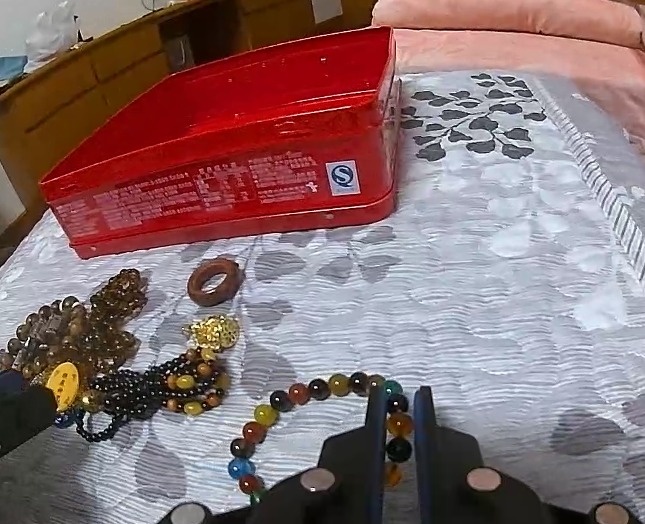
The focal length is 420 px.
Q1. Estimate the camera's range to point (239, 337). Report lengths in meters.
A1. about 0.184 meters

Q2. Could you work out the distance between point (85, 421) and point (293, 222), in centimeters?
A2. about 15.3 centimeters

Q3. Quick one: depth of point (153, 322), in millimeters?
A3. about 207 millimeters

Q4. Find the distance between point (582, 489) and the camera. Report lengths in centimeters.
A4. about 9.5 centimeters

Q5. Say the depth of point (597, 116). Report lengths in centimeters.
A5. about 27.8 centimeters

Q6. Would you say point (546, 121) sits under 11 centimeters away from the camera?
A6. no

